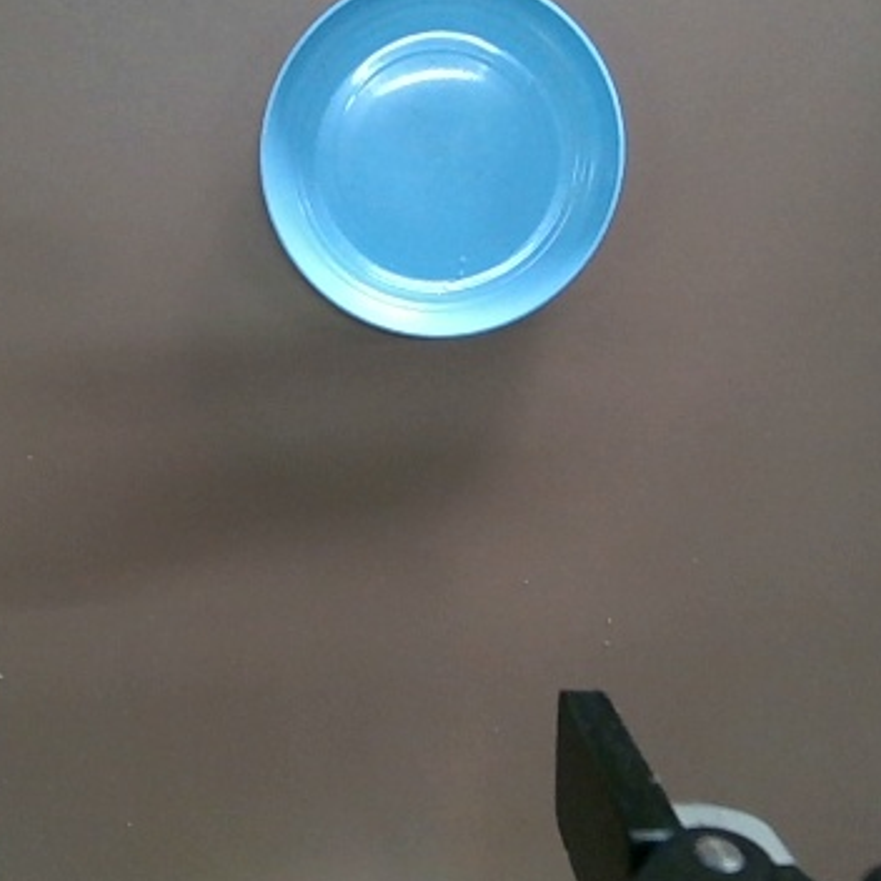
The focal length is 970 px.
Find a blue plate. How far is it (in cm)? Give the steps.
Position in the image: (441, 133)
Edges: (312, 282), (573, 22)
Size in the image = sqrt((573 - 312)^2 + (282 - 22)^2) = 368 px
Physical size: about 19.7 cm
Depth = focal length * physical size / size in the image = 970 * 19.7 / 368 = 51.9 cm
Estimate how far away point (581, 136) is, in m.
0.534
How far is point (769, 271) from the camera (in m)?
0.571
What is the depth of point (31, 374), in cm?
57.3
